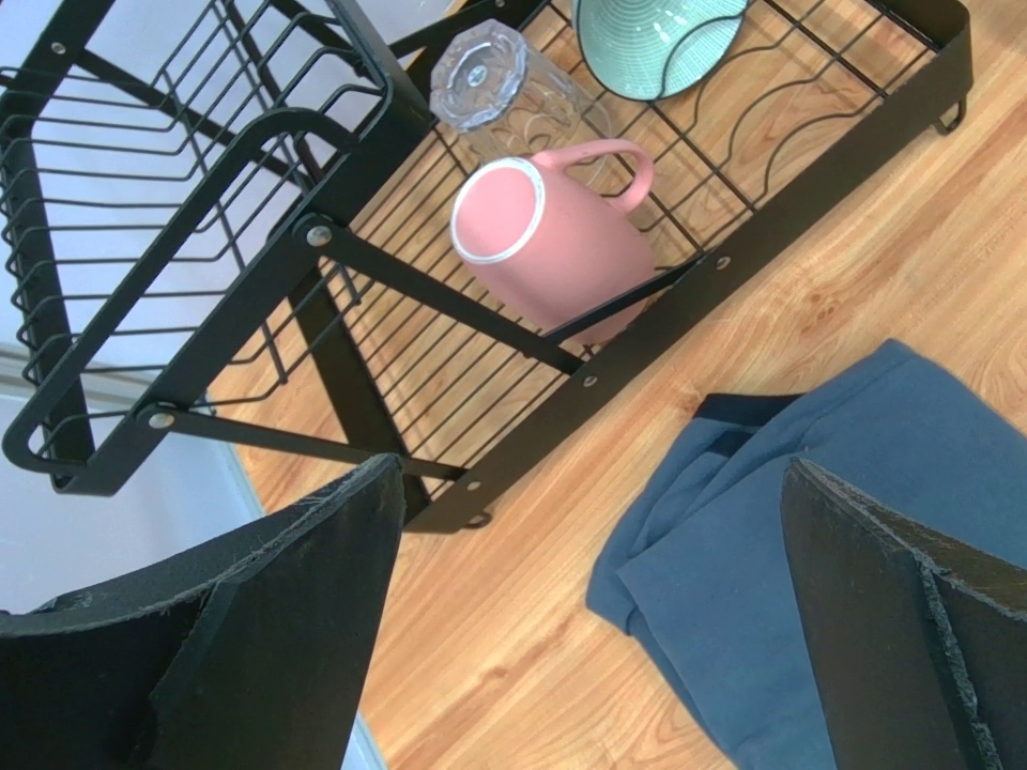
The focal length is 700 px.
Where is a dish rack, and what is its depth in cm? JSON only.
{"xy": [230, 172], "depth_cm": 20.6}
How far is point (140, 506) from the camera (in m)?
0.565
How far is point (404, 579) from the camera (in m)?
0.495
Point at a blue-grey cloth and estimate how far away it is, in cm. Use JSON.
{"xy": [891, 426], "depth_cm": 32.4}
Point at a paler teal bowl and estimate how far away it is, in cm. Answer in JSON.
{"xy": [654, 41], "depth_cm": 45.2}
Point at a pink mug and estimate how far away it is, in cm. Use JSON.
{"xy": [549, 244], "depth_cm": 34.4}
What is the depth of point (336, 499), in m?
0.113
